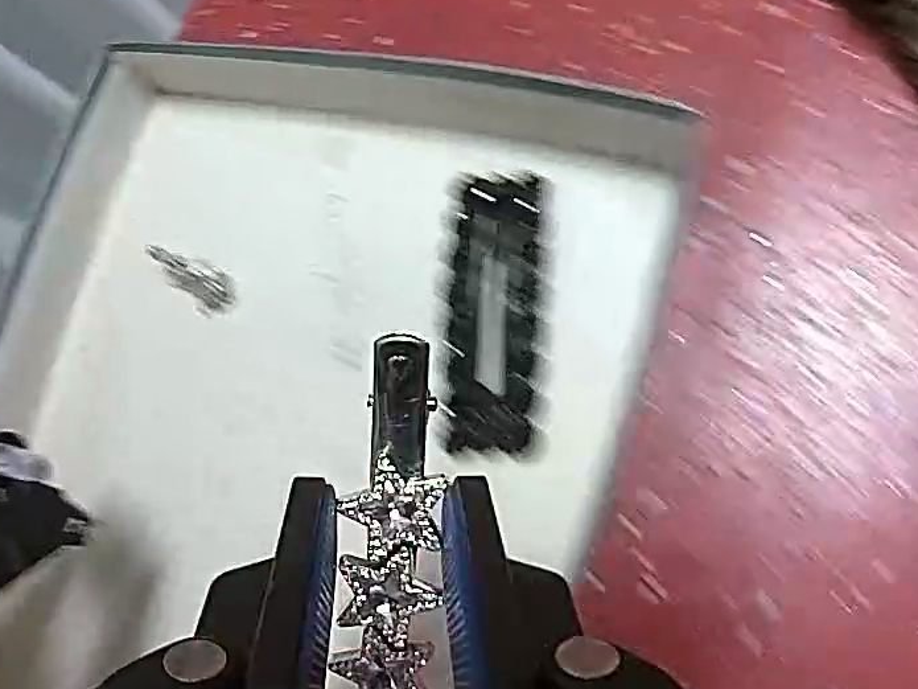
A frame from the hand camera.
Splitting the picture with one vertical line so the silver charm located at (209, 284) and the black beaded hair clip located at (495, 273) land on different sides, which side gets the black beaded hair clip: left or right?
Right
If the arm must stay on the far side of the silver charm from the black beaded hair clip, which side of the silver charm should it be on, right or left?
Left
